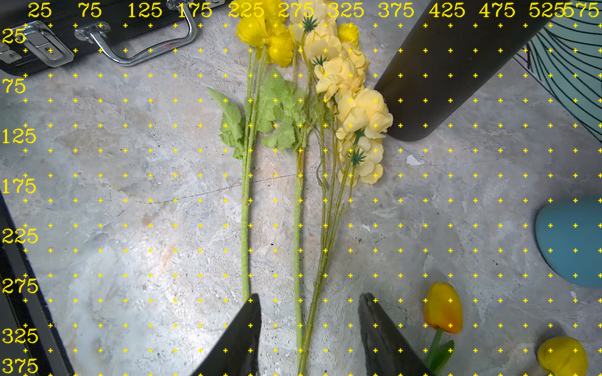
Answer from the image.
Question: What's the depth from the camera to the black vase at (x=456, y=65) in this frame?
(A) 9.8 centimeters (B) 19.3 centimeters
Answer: B

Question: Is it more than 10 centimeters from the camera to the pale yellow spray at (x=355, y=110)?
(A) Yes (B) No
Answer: A

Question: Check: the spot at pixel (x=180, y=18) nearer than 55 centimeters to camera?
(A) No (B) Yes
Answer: B

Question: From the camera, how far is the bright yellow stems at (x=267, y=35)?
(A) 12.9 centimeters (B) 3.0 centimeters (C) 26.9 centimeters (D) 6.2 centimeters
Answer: C

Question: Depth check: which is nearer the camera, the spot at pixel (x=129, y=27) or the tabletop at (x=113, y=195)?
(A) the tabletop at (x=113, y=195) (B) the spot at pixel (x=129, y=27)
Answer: A

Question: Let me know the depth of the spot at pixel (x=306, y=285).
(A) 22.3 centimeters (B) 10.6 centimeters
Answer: A

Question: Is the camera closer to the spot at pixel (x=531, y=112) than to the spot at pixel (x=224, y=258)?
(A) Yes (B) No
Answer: B

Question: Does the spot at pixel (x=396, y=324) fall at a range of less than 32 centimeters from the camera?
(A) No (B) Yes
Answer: B

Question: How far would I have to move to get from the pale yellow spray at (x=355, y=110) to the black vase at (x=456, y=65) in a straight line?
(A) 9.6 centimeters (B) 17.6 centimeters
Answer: A

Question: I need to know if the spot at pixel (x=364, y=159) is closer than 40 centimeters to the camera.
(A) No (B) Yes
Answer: B

